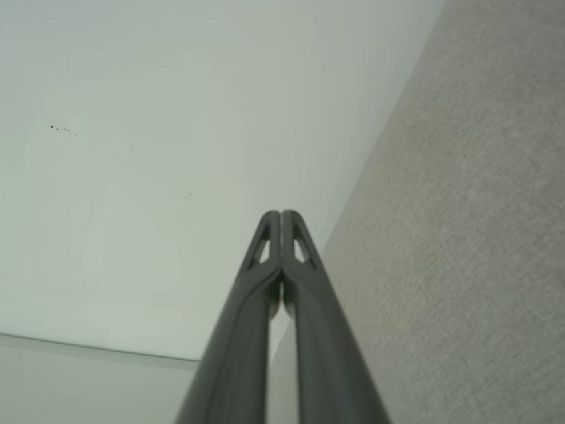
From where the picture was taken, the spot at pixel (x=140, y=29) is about 0.438 m away.
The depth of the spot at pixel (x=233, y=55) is 0.463 m.
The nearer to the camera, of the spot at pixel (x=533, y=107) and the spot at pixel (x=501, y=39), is the spot at pixel (x=533, y=107).
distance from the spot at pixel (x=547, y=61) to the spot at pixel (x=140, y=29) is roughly 0.466 m
